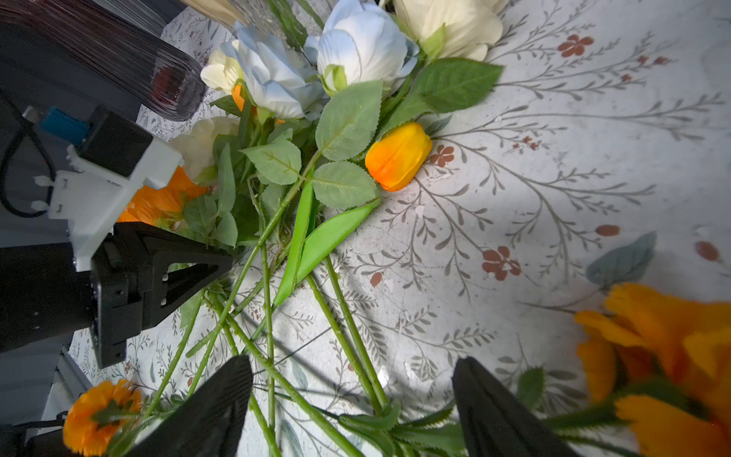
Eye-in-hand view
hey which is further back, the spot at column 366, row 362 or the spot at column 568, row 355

the spot at column 366, row 362

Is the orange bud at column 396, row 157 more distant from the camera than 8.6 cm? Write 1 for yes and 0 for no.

1

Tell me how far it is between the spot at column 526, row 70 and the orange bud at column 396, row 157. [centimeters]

9.7 cm

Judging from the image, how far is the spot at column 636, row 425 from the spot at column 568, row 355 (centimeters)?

3.8 cm

